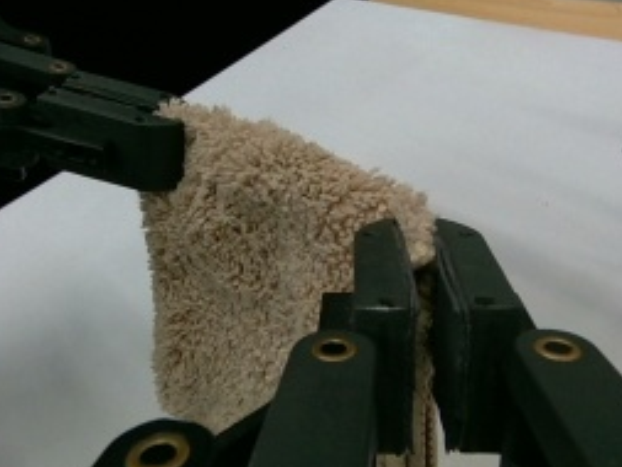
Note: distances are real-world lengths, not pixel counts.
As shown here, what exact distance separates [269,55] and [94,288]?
30.1cm

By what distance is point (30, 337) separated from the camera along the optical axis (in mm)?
356

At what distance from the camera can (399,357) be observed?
0.076 m

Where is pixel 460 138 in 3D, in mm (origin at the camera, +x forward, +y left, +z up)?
(357, -103, 65)

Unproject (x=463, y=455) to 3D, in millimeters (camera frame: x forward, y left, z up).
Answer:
(213, -62, -91)

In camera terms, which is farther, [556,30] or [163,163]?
[556,30]

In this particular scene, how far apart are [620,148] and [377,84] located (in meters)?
0.205

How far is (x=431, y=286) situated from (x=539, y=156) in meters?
0.261

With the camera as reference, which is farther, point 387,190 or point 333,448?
point 387,190

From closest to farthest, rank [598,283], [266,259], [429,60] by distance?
[266,259]
[598,283]
[429,60]

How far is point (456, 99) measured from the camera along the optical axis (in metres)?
0.391

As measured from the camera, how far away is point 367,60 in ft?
1.568

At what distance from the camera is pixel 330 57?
505mm

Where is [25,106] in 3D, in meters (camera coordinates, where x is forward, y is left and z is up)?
(0.159, 0.080, 0.036)

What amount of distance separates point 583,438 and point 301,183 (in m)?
0.094

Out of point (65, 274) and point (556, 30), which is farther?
point (556, 30)

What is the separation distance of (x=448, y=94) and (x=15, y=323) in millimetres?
342

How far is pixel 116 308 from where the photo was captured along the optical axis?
13.74 inches

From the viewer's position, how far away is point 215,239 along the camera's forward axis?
0.161 m

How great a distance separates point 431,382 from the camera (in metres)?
0.091

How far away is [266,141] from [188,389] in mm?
92

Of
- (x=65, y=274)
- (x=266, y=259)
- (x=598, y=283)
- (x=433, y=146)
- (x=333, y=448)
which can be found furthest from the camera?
(x=65, y=274)

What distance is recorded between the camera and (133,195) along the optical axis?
43.9 cm
